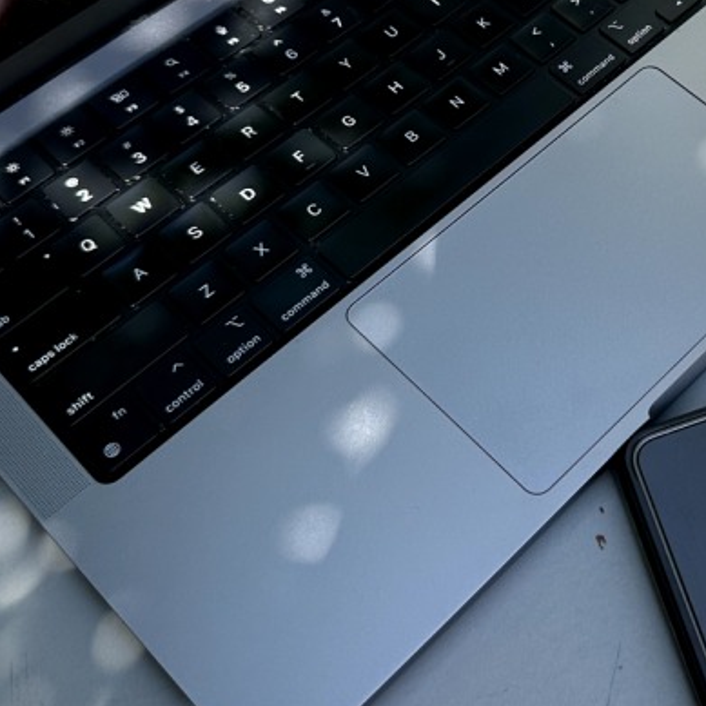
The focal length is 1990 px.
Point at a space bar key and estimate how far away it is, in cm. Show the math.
Location: (441, 178)
Edge pixels: (333, 264), (561, 88)
Apparent size = √((561 - 333)² + (264 - 88)²) = 288 px
Physical size ≈ 8.3 cm
Depth = focal length · physical size / apparent size = 1990 · 8.3 / 288 = 57.4 cm
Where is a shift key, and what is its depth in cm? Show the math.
Location: (104, 365)
Edge pixels: (39, 411), (175, 318)
Apparent size = √((175 - 39)² + (411 - 318)²) = 165 px
Physical size ≈ 4.4 cm
Depth = focal length · physical size / apparent size = 1990 · 4.4 / 165 = 53.1 cm
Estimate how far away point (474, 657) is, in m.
0.523
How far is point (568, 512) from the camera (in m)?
0.542
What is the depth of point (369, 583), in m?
0.516
